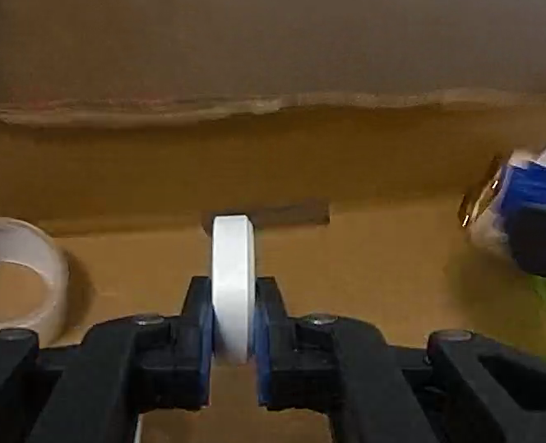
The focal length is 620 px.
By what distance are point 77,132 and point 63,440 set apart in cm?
13.7

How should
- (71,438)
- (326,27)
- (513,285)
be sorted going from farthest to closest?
1. (326,27)
2. (513,285)
3. (71,438)

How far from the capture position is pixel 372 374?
87 mm

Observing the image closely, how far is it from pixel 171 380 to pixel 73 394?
0.81 inches

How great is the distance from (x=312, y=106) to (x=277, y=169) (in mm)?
33

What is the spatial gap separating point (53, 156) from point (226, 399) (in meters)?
0.101

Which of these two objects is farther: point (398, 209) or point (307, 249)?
point (398, 209)

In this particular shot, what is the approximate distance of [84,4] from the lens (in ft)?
1.026

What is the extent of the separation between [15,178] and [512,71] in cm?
33.8

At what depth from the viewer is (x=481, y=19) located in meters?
0.431

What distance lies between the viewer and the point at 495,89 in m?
0.375

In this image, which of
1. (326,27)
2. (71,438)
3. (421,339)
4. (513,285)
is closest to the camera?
(71,438)

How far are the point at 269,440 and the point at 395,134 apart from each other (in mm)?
128

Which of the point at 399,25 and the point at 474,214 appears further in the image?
the point at 399,25

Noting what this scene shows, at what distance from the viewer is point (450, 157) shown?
27.1 centimetres

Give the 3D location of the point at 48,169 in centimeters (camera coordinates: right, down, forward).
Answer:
(-7.5, -1.6, 19.5)

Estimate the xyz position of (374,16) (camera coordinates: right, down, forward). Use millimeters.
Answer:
(68, -133, 386)

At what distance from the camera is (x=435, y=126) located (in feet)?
0.819

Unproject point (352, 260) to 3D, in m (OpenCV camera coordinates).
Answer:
(0.033, 0.017, 0.257)

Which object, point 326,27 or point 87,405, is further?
point 326,27

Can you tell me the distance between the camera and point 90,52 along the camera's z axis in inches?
11.53

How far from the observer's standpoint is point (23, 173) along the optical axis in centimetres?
19.3

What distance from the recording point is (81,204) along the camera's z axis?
0.702 ft
